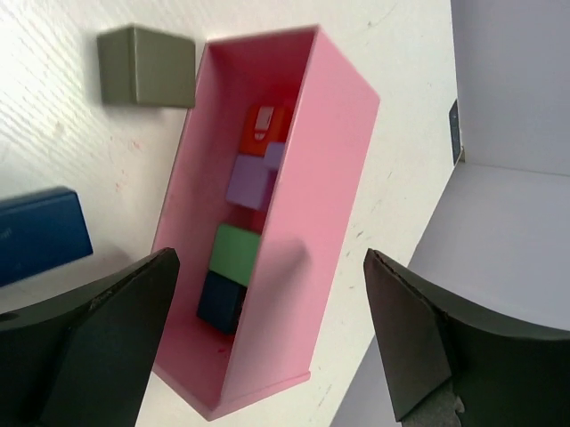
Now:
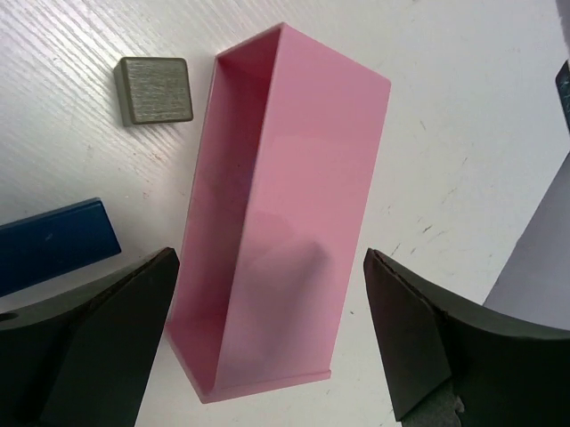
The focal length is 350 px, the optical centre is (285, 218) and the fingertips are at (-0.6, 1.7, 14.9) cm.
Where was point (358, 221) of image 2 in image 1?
[343, 226]
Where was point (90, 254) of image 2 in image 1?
[57, 256]
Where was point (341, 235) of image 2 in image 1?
[329, 239]
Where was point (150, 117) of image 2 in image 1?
[152, 99]
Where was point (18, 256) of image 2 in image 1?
out of view
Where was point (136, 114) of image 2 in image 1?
[138, 92]
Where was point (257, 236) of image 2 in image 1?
[272, 239]
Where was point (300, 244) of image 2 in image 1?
[292, 247]
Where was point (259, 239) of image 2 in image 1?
[272, 242]
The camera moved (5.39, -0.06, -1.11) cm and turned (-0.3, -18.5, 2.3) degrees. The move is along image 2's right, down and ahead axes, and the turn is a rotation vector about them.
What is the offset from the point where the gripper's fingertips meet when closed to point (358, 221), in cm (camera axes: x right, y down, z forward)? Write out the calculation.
Same point in image 1: (343, 226)
Lens distortion: small
Corrected for the turn = (343, 226) rotated by (0.3, 18.5, -2.3) degrees = (471, 220)
Disparity in x = 471 - 358 = 113 px
Pixels from centre = 471 - 285 = 186 px
Depth = (focal length × move right - pixels from centre × move ahead) / disparity = (350 × 5.39 - 186 × (-1.11)) / 113 = (1886.5 - (-206.46)) / 113 = 2092.96 / 113 = 18.5 cm
Right of the camera = (x - centre x) × depth / focal length = (358 - 285) × 18.5 / 350 = 3.9 cm
Down from the camera = (y - centre y) × depth / focal length = (221 - 218) × 18.5 / 350 = 0.2 cm
From the fingertips = (right, down, depth) - fingertips = (3.9, 0.2, 18.5) - (-0.6, 1.7, 14.9) = (4.5, -1.5, 3.6) cm
Would the fingertips close on that exact spot? no
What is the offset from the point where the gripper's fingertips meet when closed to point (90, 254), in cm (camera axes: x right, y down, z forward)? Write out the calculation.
Same point in image 1: (57, 256)
Lens distortion: small
Corrected for the turn = (57, 256) rotated by (0.3, 18.5, -2.3) degrees = (195, 255)
Disparity in x = 195 - 90 = 105 px
Pixels from centre = 195 - 285 = -90 px
Depth = (focal length × move right - pixels from centre × move ahead) / disparity = (350 × 5.39 - (-90) × (-1.11)) / 105 = (1886.5 - 99.9) / 105 = 1786.6 / 105 = 17.0 cm
Right of the camera = (x - centre x) × depth / focal length = (90 - 285) × 17.0 / 350 = -9.5 cm
Down from the camera = (y - centre y) × depth / focal length = (254 - 218) × 17.0 / 350 = 1.7 cm
From the fingertips = (right, down, depth) - fingertips = (-9.5, 1.7, 17.0) - (-0.6, 1.7, 14.9) = (-8.9, 0.0, 2.1) cm
Would the fingertips close on that exact spot? no
